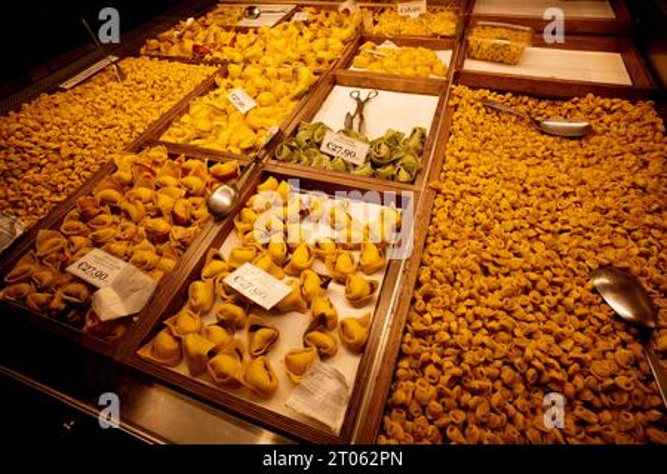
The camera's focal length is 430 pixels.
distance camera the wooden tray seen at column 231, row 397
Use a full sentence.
The depth at the wooden tray seen at column 231, row 397 is 466mm.
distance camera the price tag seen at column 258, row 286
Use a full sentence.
Looking through the camera, the price tag seen at column 258, row 286 is about 540mm away.
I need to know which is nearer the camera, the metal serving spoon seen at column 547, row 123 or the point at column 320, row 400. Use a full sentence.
In this photo, of the metal serving spoon seen at column 547, row 123 and the point at column 320, row 400, the one closer to the camera is the point at column 320, row 400.
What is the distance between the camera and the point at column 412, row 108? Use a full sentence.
From the viewpoint of this photo, the point at column 412, row 108 is 864mm away.
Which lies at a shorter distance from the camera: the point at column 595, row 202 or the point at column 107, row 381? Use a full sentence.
In the comparison between the point at column 595, row 202 and the point at column 107, row 381, the closer to the camera is the point at column 107, row 381.
